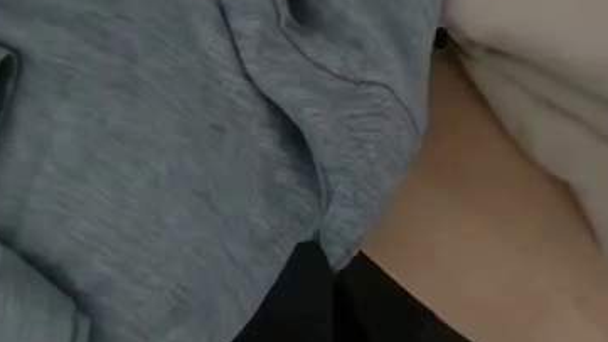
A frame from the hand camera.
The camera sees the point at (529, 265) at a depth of 182 millimeters.
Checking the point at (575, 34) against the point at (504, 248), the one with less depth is the point at (575, 34).
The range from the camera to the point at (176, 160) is 184 millimeters.
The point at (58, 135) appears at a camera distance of 195 millimeters.
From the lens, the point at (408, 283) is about 190 millimeters away.
